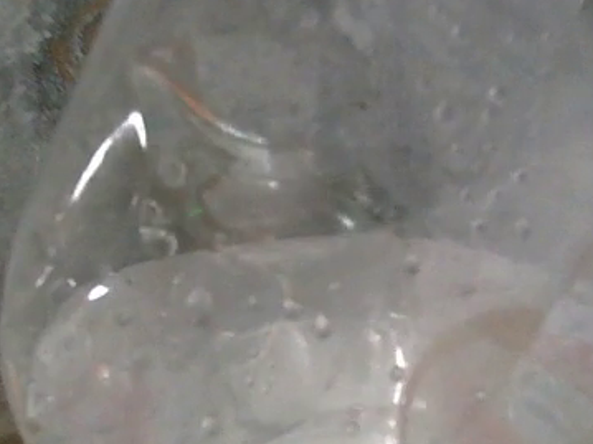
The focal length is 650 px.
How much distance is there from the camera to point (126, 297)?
0.091 metres

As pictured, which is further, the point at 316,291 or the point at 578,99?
the point at 578,99

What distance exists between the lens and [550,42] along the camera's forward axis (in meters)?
0.112

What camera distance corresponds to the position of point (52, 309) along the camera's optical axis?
92mm

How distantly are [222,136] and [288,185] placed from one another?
0.013 metres

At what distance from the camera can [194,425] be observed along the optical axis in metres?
0.082

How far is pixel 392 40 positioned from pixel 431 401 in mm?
55

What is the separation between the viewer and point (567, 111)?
0.386 feet

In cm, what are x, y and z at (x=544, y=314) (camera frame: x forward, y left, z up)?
(12.3, -4.8, -1.8)

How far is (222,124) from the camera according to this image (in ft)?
0.312

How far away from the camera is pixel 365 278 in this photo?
0.102 meters

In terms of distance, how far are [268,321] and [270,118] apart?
0.030 m

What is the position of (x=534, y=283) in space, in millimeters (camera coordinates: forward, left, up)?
(124, -46, -12)

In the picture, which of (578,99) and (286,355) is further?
(578,99)

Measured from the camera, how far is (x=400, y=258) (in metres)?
0.108

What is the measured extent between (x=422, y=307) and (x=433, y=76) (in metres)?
0.037

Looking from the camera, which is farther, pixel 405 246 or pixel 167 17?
pixel 405 246
